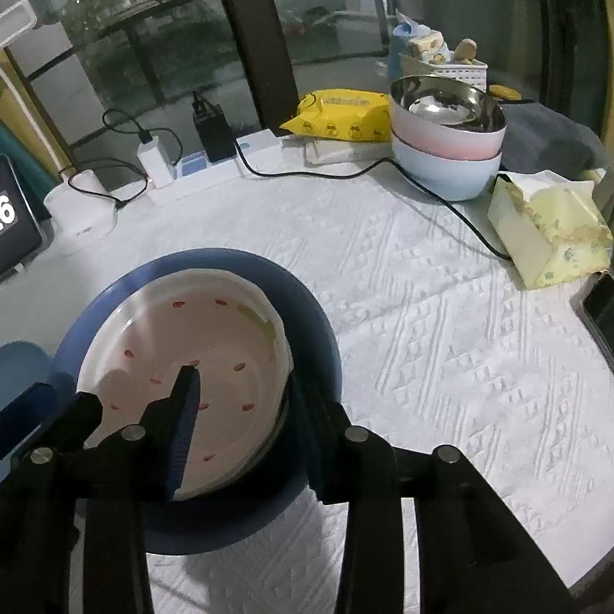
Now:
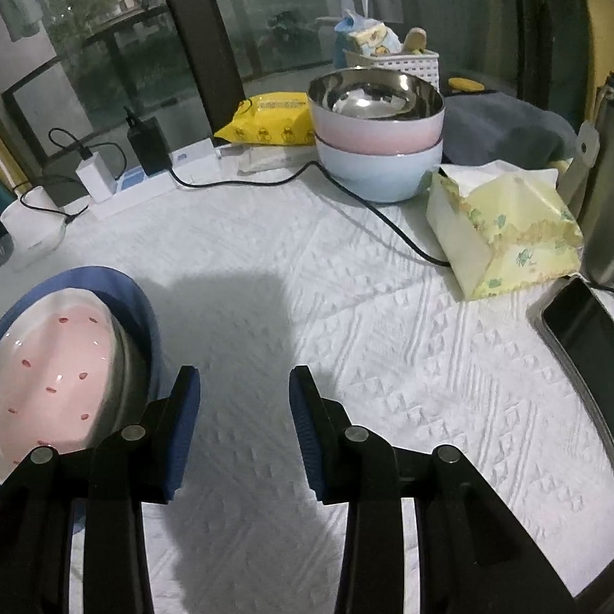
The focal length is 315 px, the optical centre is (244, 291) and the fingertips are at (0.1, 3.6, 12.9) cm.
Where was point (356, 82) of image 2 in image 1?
[429, 89]
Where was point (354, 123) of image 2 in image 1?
[434, 128]
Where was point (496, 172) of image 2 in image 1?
[548, 181]
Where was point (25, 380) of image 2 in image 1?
[128, 372]
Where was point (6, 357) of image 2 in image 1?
[106, 348]
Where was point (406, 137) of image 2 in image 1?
[477, 146]
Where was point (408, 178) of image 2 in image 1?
[476, 181]
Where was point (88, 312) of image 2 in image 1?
[215, 294]
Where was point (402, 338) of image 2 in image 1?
[481, 320]
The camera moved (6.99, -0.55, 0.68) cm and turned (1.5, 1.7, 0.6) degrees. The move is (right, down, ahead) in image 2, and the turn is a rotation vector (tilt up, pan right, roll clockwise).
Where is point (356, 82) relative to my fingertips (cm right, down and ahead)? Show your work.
Match in image 1: (429, 89)
Lens distortion: too large to triangulate
Estimated depth ≈ 22.9 cm
Right of the camera ≈ 10.3 cm
Down from the camera ≈ -19.1 cm
From the fingertips = (right, down, depth) - fingertips = (10.3, -19.1, 22.9) - (0.1, 3.6, 12.9) = (10.2, -22.7, 10.0) cm
Between the fingers? no
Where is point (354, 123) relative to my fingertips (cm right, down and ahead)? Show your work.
Match in image 1: (434, 128)
Lens distortion: too large to triangulate
Estimated depth ≈ 18.8 cm
Right of the camera ≈ 7.8 cm
Down from the camera ≈ -11.8 cm
From the fingertips = (right, down, depth) - fingertips = (7.8, -11.8, 18.8) - (0.1, 3.6, 12.9) = (7.7, -15.4, 5.9) cm
Between the fingers? no
